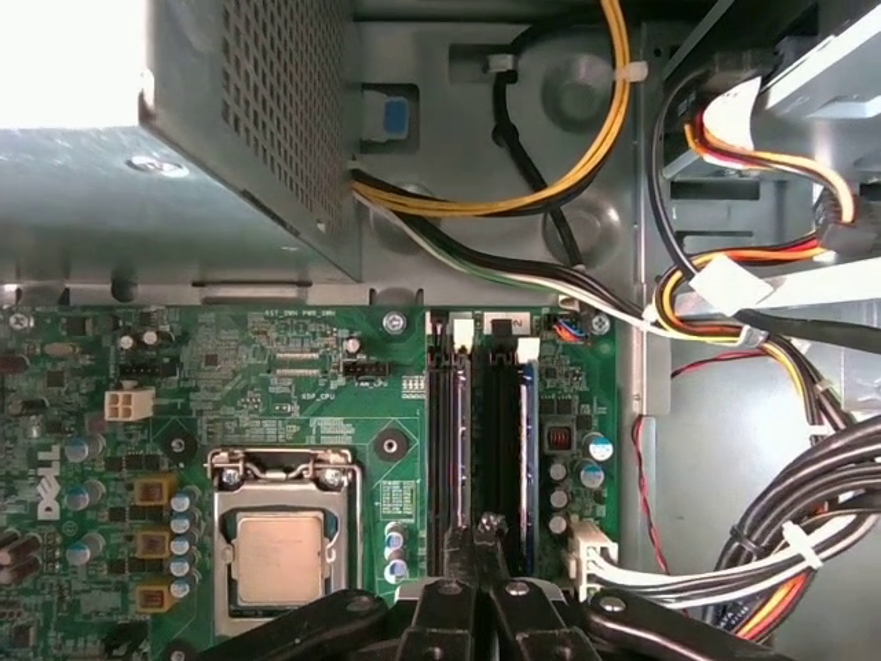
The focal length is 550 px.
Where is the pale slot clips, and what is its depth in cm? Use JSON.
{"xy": [526, 349], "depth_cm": 17.4}
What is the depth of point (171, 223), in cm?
9.9
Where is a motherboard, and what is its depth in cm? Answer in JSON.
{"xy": [207, 401], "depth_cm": 19.2}
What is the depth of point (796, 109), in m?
0.14
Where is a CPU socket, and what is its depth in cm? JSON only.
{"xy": [278, 551], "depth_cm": 18.6}
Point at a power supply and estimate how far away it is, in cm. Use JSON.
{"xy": [234, 123], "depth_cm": 7.4}
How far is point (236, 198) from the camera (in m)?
0.08
